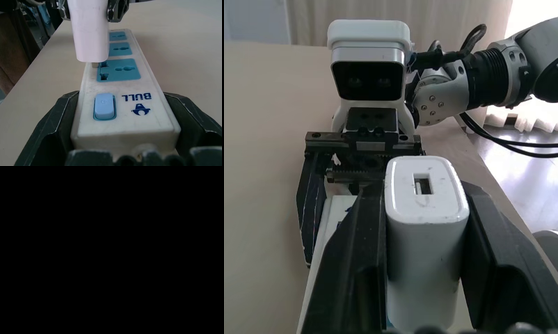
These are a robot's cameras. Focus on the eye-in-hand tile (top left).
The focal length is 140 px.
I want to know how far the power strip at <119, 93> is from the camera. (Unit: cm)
8.6 centimeters

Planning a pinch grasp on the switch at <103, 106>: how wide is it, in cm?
1.1 centimeters

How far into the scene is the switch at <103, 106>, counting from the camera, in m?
0.075 meters

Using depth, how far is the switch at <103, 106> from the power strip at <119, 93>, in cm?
1.6 centimeters

